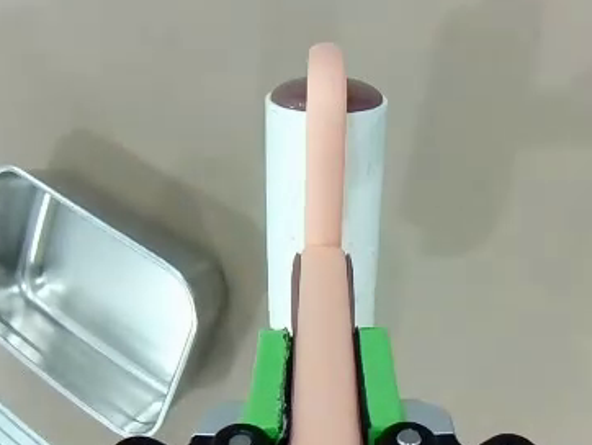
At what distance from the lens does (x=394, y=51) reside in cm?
32.2

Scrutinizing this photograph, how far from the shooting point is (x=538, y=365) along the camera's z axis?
32.0cm

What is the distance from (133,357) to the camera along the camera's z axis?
1.358 feet

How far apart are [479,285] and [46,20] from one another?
356 millimetres

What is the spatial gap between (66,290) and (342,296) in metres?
0.325

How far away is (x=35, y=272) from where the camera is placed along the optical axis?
433 mm

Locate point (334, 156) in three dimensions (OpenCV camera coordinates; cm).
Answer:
(1.2, -2.1, 18.3)

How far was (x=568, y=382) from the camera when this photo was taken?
1.031ft

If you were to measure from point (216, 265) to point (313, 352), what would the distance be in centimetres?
24.2

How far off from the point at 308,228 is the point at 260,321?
198 mm

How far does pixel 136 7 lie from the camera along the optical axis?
37.4 cm

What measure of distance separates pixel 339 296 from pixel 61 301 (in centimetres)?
33.2

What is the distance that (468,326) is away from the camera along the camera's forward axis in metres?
0.331

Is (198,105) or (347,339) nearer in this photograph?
(347,339)

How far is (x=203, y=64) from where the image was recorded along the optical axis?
1.191 ft

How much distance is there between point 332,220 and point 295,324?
0.141ft

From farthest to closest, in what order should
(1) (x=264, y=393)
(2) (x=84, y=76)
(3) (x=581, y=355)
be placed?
(2) (x=84, y=76) > (3) (x=581, y=355) > (1) (x=264, y=393)

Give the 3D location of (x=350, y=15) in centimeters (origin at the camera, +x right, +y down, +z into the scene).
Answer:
(3.1, -11.9, 32.8)

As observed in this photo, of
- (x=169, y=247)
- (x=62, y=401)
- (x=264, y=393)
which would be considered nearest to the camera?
(x=264, y=393)

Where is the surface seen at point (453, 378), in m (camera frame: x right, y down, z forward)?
(0.094, 0.094, 0.338)

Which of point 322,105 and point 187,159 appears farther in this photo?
point 187,159

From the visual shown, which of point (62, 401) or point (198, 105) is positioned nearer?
point (198, 105)

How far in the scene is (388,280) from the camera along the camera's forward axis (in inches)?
13.50
